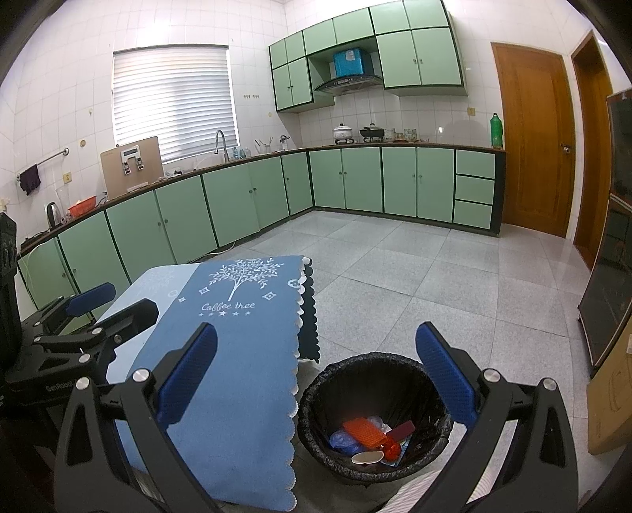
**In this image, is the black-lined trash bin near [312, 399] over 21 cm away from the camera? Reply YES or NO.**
YES

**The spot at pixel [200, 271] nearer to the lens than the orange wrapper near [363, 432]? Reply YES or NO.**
NO

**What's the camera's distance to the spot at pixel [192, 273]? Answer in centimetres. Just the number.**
66

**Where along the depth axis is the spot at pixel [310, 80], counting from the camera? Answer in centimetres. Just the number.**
228

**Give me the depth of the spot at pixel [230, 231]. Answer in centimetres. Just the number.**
213

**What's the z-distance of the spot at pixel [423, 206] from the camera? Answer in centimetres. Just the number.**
210

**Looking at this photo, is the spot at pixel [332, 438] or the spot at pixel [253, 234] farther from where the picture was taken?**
spot at pixel [253, 234]

